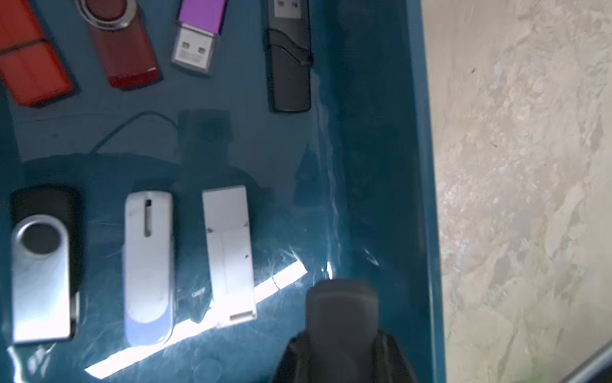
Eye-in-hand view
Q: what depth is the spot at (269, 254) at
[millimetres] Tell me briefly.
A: The depth of the spot at (269, 254) is 163mm.
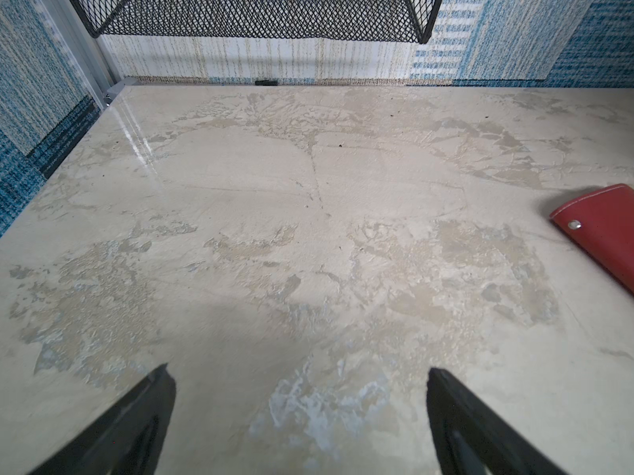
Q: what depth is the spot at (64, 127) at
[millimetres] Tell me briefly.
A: The depth of the spot at (64, 127) is 310mm.
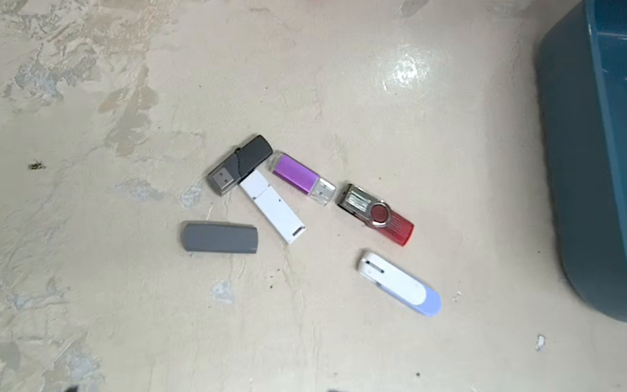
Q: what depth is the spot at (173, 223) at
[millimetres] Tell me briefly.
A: The depth of the spot at (173, 223) is 305mm.
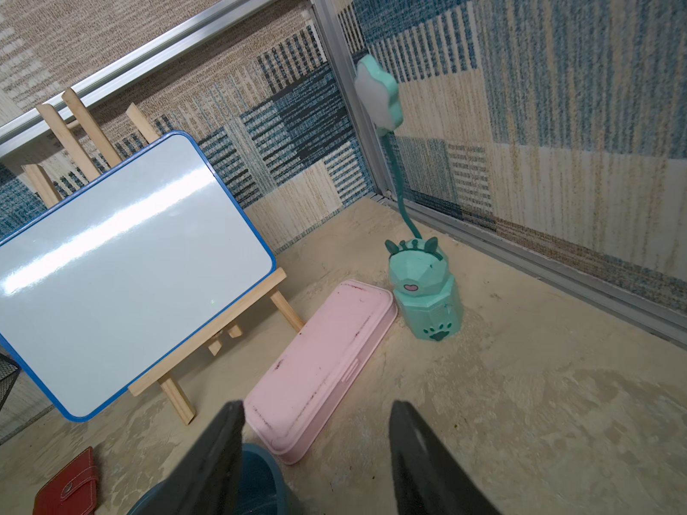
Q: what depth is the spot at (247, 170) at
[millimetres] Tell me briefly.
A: The depth of the spot at (247, 170) is 563mm.
